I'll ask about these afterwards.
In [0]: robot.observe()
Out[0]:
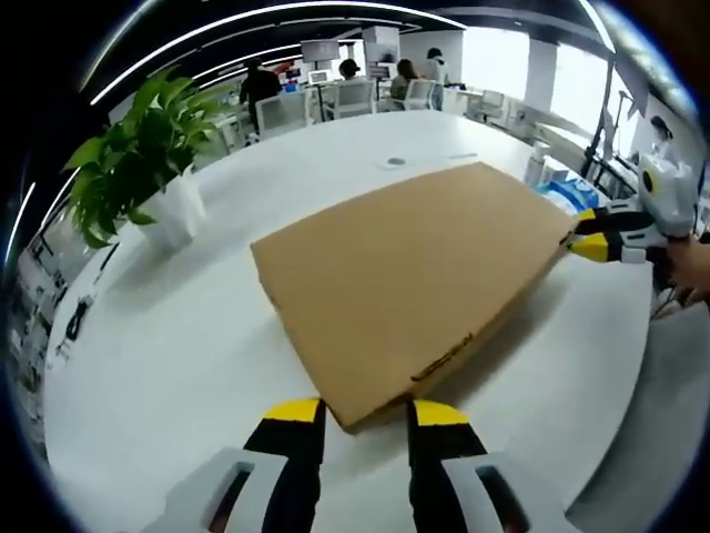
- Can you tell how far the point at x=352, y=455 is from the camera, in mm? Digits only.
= 154
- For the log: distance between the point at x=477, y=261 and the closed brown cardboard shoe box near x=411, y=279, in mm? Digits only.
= 47
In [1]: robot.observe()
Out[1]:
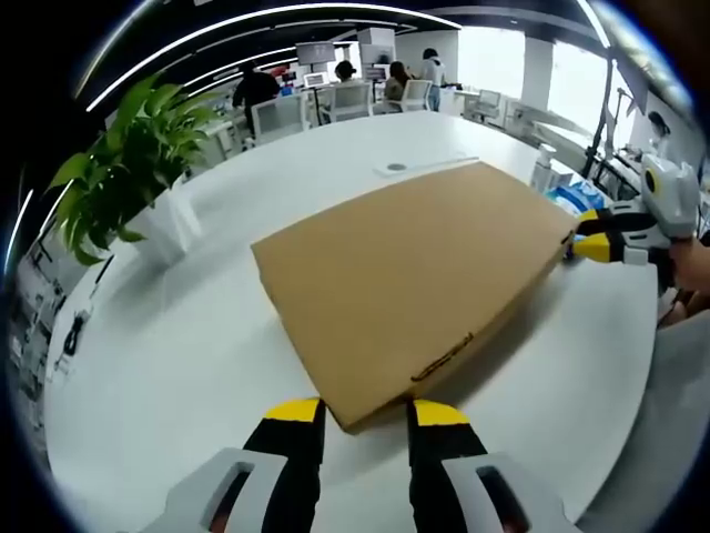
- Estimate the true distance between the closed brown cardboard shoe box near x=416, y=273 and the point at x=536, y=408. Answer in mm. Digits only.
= 179
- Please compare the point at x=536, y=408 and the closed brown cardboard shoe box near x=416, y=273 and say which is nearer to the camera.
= closed brown cardboard shoe box near x=416, y=273
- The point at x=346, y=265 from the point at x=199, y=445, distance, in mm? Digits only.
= 235
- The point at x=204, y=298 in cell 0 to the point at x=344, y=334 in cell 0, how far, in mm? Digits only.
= 257
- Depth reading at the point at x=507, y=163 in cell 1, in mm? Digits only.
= 473
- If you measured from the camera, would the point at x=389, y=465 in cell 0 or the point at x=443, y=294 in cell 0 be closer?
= point at x=443, y=294 in cell 0
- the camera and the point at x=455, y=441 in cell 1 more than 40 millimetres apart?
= Yes
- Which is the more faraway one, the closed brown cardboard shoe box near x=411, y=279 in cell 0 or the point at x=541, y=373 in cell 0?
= point at x=541, y=373 in cell 0
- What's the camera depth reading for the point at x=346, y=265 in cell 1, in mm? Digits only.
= 140
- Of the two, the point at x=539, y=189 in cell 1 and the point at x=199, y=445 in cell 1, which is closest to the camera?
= point at x=199, y=445 in cell 1
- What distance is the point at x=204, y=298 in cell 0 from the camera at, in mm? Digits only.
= 263
